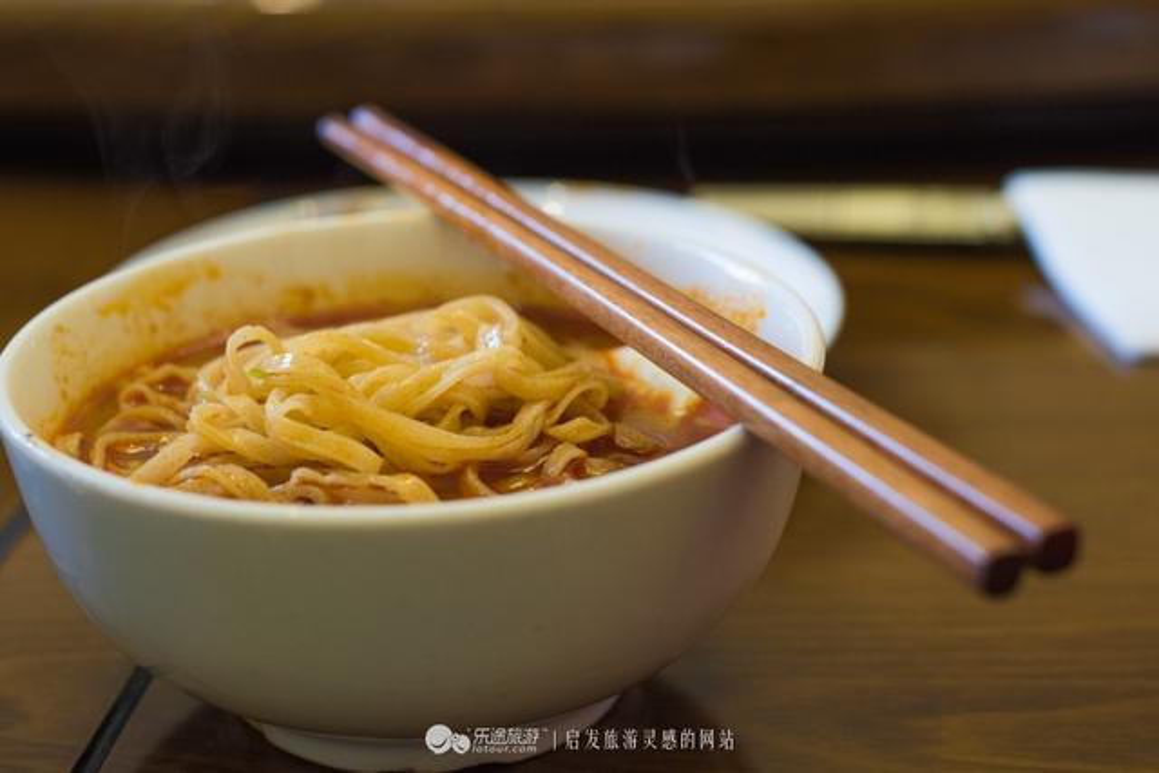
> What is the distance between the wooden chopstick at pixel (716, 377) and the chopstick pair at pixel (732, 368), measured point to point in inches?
about 0.2 inches
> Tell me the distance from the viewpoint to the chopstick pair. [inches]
about 16.3 inches
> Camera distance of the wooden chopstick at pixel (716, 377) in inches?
about 16.2 inches
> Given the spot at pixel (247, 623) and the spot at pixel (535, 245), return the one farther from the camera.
the spot at pixel (535, 245)
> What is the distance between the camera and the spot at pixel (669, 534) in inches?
about 16.1 inches
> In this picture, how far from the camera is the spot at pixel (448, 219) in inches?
about 21.3 inches
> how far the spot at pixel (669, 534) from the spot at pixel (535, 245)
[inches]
about 4.4 inches
